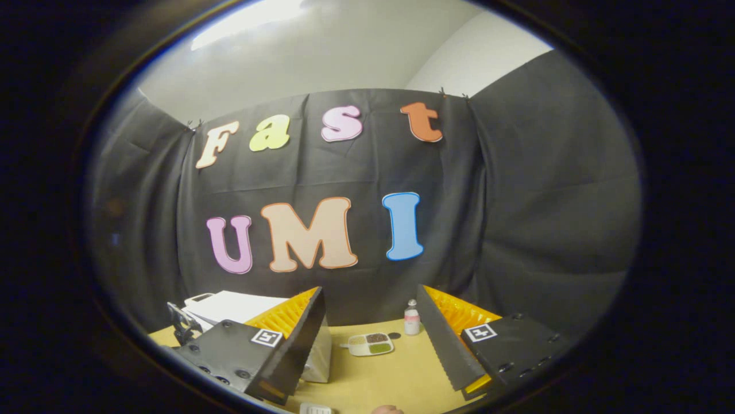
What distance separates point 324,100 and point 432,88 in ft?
4.068

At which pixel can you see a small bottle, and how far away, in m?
(411, 317), 0.574 m

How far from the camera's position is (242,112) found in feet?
2.398

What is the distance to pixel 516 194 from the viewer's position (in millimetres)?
600

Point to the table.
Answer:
(402,374)

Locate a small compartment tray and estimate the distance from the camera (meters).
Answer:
(370,344), 0.530 meters

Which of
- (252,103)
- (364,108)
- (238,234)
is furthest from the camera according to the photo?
(252,103)

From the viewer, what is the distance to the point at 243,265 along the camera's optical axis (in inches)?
25.66

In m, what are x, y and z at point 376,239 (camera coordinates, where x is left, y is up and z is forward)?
(-0.031, -0.129, 0.735)

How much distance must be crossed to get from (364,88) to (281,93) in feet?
4.931

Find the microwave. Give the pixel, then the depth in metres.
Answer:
[229,305], 0.394 metres

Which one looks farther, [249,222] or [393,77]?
[393,77]

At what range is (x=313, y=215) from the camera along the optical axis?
27.89 inches

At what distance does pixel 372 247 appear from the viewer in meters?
0.730

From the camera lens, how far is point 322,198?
72.0 centimetres

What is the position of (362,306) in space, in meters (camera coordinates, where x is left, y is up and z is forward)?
(0.029, -0.471, 0.704)

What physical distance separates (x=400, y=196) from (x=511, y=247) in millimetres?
563

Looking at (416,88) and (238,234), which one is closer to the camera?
(238,234)

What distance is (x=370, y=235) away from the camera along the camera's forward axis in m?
0.731

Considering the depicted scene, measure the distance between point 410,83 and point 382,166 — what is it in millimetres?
1988

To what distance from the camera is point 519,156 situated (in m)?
0.566
